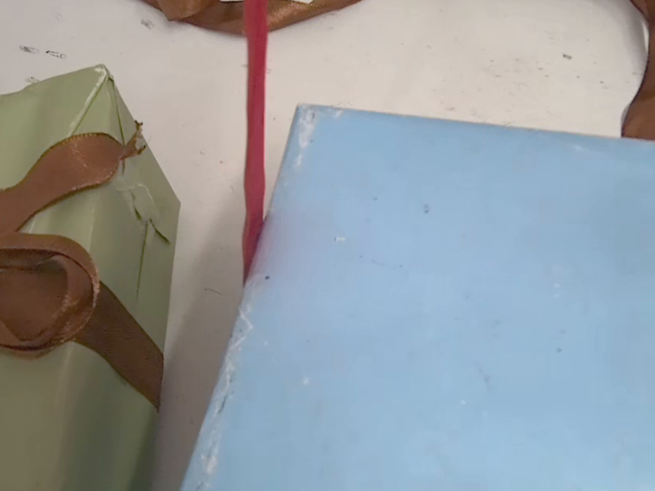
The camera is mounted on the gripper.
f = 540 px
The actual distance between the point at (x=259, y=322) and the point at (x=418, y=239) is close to 4 cm.
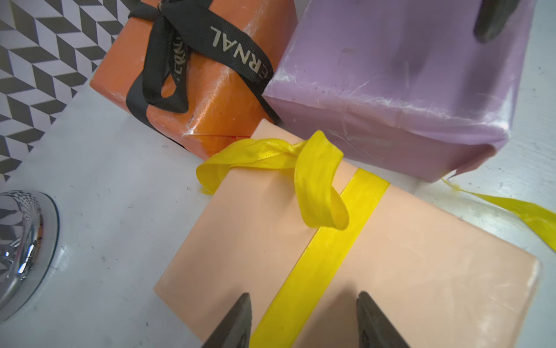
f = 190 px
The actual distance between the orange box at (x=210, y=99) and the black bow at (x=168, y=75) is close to 4 cm.
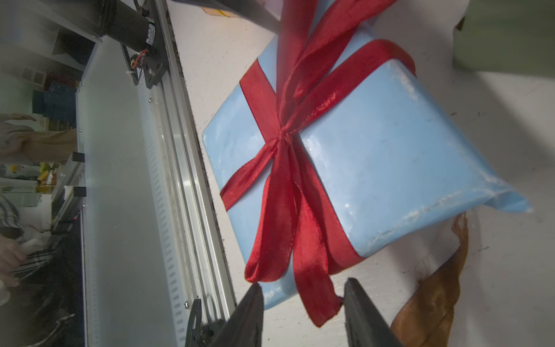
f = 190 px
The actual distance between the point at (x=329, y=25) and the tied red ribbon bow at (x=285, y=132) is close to 5 cm.
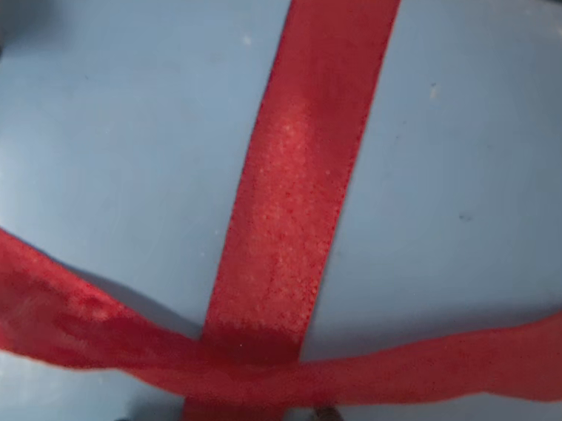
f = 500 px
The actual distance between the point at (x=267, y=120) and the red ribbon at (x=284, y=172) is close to 1 cm.
